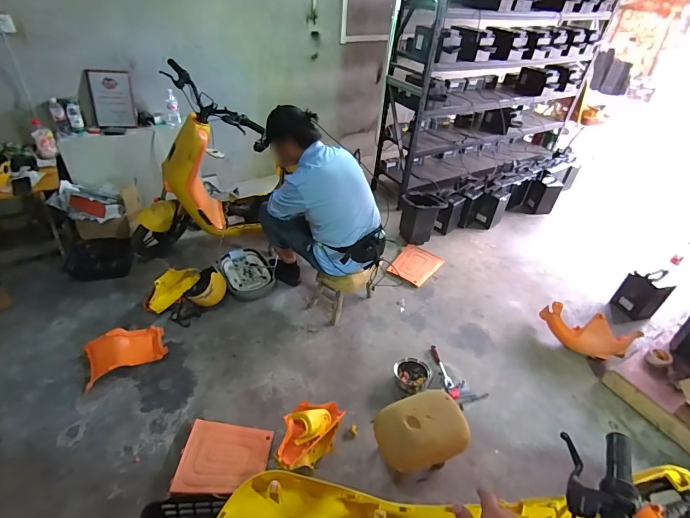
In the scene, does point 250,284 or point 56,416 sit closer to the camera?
point 56,416

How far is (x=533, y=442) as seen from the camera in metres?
1.77

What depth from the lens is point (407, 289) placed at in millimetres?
2326

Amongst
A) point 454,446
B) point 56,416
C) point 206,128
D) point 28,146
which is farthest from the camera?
point 28,146

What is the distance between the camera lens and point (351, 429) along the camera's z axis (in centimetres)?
160.6

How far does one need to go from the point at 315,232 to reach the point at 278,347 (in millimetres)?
605

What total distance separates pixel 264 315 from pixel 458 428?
1.11 m

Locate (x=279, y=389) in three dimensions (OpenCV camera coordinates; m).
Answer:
(-0.295, 0.591, 1.735)

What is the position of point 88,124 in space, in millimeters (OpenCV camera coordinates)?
(-1507, -790, 2222)

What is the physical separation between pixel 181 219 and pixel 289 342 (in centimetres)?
96.8

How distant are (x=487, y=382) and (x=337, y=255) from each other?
0.94m

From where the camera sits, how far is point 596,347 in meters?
1.97

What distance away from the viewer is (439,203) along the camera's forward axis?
245.0 centimetres

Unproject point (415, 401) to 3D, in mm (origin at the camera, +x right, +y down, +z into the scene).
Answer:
(259, 523, 1419)

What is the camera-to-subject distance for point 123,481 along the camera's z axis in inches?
55.71

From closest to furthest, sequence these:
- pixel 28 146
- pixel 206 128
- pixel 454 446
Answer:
pixel 454 446, pixel 206 128, pixel 28 146

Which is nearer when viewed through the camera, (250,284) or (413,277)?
(250,284)

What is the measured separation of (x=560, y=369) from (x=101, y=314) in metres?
2.38

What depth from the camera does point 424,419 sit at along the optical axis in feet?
4.58

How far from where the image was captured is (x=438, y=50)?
2.35m

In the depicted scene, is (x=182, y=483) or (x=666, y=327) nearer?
(x=182, y=483)

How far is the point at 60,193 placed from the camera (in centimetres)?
211.9

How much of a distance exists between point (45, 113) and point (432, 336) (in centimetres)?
242.3
